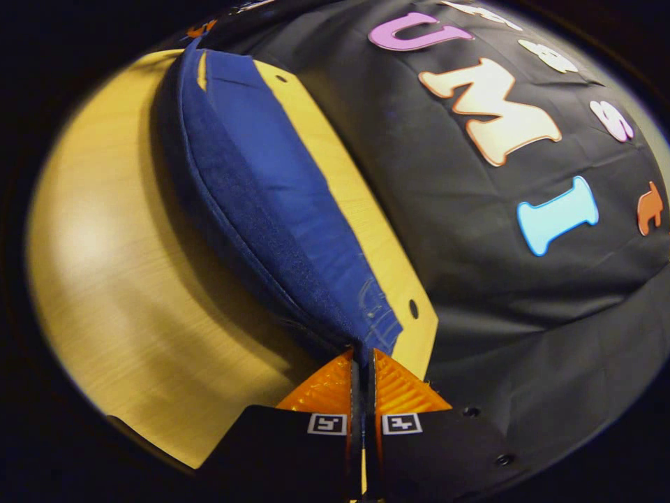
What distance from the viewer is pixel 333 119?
1.822 ft

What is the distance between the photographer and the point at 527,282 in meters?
0.47

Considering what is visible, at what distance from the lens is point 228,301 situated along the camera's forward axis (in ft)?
0.57

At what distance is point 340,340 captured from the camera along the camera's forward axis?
0.418ft

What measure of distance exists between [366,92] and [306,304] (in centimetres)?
63.4

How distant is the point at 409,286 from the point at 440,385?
512 millimetres

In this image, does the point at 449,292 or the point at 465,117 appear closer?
the point at 465,117

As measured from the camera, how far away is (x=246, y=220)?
122 mm

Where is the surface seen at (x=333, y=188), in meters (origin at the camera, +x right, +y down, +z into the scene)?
(-0.006, -0.143, 0.431)

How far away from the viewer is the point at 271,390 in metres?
0.15

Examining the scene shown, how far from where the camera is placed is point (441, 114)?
1.313ft

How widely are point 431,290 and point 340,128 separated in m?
0.63

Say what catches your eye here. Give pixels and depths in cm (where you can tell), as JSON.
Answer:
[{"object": "desk", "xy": [112, 293]}, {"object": "black cloth wall", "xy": [510, 279], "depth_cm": 49.9}]

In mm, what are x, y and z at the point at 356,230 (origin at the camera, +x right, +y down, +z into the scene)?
(42, -46, 437)

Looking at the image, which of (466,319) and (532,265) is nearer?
(532,265)

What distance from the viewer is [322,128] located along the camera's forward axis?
20.37 inches

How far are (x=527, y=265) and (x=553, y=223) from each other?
0.528ft
